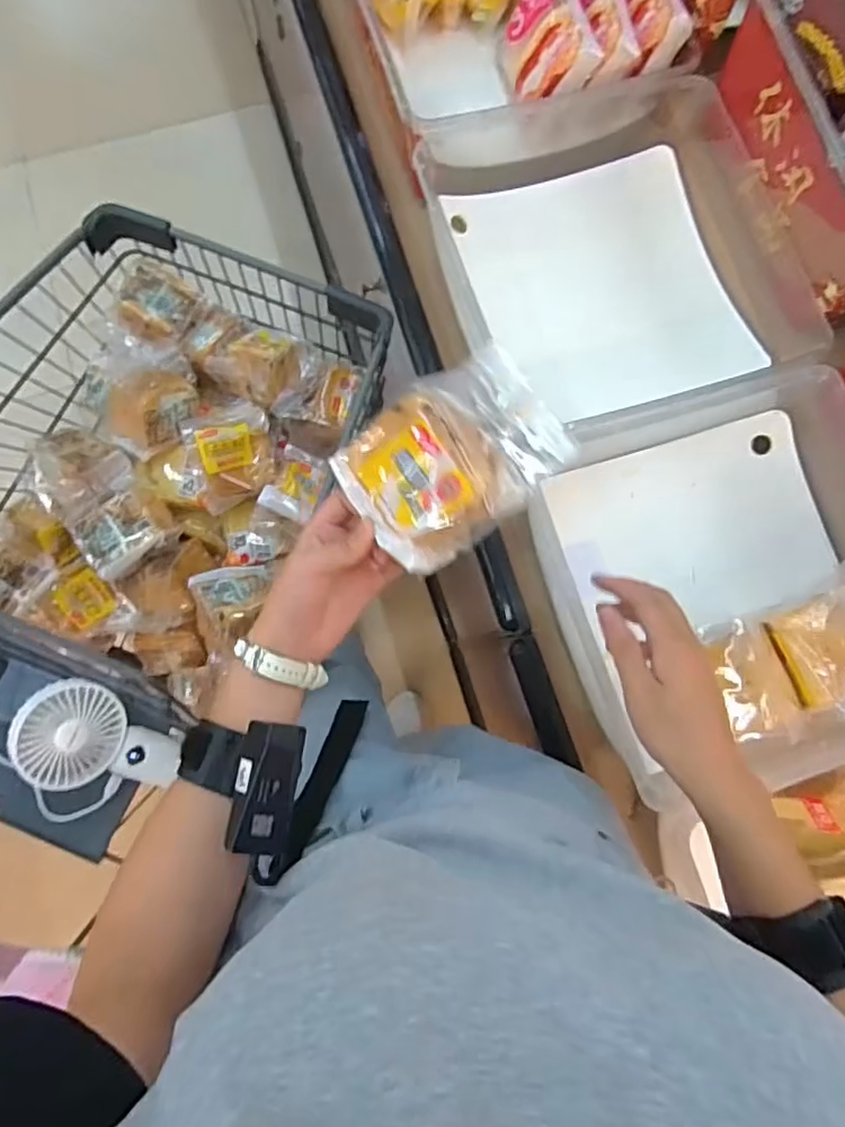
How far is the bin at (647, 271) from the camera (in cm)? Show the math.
Opposite edges: (454, 308), (775, 221)
Physical size ≈ 32.1 cm
Size in pixels = sqrt((775 - 454)^2 + (308 - 221)^2) = 333 px
Focal length ≈ 640 px
Depth = focal length * physical size / size in pixels = 640 * 32.1 / 333 = 61.7 cm
